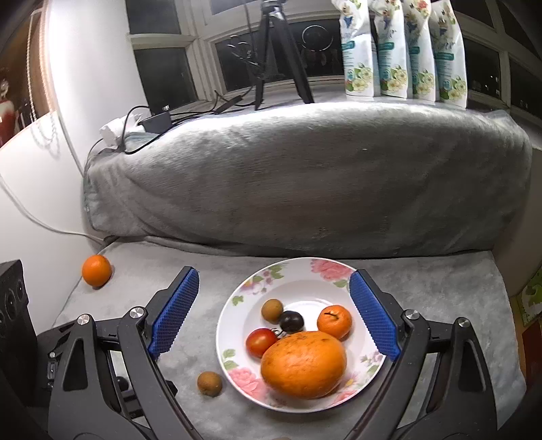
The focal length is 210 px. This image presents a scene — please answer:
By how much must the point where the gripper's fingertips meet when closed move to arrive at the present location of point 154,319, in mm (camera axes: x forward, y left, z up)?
(-63, 48, -6)

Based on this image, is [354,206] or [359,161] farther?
[354,206]

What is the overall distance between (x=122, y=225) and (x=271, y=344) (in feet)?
1.341

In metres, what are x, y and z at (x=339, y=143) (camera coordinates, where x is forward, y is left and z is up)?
(0.184, -0.064, 0.067)

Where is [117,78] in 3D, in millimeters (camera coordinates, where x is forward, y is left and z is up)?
(391, 465, 407)

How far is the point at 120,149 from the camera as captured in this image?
323 mm

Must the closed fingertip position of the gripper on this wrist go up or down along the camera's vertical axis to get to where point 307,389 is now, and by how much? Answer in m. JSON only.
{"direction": "down", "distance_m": 0.092}

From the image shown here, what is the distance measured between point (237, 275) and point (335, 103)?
0.256 m

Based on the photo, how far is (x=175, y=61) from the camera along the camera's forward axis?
68.3 centimetres

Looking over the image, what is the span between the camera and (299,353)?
5.11 inches

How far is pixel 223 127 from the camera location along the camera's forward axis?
216 millimetres

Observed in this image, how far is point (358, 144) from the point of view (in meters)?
0.179

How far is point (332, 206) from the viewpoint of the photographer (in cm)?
22.6

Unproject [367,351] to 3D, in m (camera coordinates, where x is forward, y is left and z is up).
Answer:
(0.154, -0.092, -0.133)

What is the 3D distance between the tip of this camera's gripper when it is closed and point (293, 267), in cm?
12.6

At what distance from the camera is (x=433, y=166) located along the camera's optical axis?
16.7 cm

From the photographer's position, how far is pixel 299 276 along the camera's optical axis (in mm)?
245

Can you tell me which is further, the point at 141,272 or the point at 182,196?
the point at 141,272

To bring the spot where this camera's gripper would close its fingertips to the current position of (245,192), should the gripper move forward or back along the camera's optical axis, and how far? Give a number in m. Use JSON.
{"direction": "forward", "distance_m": 0.104}

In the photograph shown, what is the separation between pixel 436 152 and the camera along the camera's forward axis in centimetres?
15.7

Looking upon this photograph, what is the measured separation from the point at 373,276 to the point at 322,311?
0.311ft

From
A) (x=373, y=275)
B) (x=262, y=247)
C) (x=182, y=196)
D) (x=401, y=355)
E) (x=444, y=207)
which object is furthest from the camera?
(x=262, y=247)

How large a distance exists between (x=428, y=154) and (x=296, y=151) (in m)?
0.140

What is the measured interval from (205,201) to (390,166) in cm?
21.8

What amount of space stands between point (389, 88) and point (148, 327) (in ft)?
1.399

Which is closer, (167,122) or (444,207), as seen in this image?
(444,207)

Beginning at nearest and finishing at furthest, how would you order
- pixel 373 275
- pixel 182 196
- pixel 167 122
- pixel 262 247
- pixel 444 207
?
1. pixel 444 207
2. pixel 373 275
3. pixel 182 196
4. pixel 262 247
5. pixel 167 122
